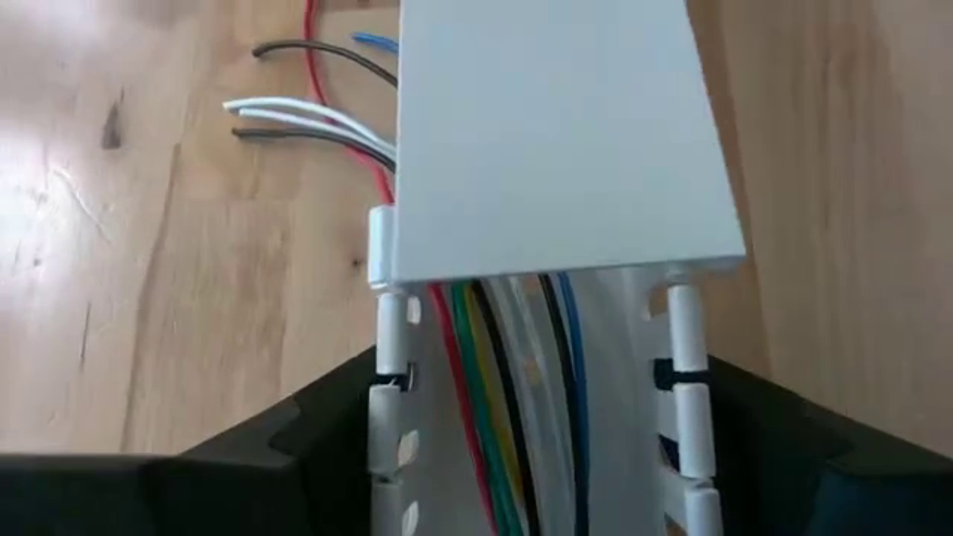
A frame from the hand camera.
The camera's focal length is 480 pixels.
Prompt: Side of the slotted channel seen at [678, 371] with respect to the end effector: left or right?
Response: My answer: right.

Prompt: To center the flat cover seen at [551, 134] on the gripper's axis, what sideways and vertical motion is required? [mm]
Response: Translate 3 mm to the right and 49 mm up.

